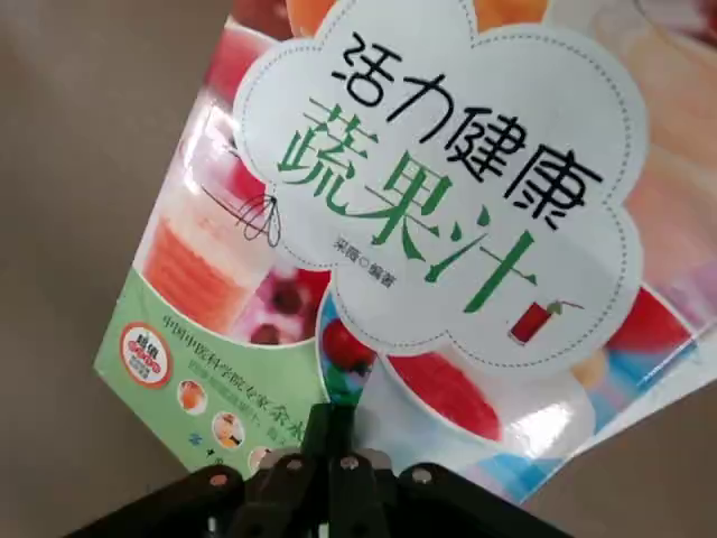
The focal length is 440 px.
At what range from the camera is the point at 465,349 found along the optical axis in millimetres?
134

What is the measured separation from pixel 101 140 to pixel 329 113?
18.5 centimetres

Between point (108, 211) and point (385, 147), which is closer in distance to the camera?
point (385, 147)

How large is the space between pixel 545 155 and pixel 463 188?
2.3 centimetres

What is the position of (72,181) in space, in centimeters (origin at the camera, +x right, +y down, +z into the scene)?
(-17.9, -5.6, 26.8)

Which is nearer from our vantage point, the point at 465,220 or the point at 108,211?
the point at 465,220

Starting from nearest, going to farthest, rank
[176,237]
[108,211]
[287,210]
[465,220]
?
[465,220]
[287,210]
[176,237]
[108,211]

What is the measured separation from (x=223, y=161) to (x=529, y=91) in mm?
103

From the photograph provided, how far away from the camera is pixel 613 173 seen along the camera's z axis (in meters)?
0.112

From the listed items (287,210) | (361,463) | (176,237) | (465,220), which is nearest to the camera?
(361,463)

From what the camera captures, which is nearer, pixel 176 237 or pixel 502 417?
pixel 502 417

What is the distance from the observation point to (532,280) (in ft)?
0.406

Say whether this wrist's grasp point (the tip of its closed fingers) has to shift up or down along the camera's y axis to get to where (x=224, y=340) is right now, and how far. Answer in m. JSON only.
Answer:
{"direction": "up", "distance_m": 0.027}

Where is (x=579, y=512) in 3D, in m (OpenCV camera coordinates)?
(0.095, 0.104, 0.185)

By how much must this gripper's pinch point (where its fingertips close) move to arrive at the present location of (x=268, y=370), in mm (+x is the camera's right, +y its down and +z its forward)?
(-26, -17, 10)

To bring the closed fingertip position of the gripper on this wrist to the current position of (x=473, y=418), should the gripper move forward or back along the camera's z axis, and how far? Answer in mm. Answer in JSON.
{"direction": "back", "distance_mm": 18}

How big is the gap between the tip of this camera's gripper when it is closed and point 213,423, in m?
0.060

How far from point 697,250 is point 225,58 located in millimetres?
153

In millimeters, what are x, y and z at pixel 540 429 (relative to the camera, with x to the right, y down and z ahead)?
(55, 48, 130)

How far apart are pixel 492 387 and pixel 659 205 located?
68 millimetres

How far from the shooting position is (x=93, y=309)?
280 mm

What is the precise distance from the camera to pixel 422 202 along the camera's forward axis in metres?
0.132

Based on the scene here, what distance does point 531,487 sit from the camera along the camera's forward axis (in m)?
0.135

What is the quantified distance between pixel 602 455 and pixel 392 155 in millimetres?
151

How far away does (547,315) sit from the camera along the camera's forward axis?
0.406 feet

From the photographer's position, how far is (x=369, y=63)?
13.2cm

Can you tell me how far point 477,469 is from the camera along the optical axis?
14.0 centimetres
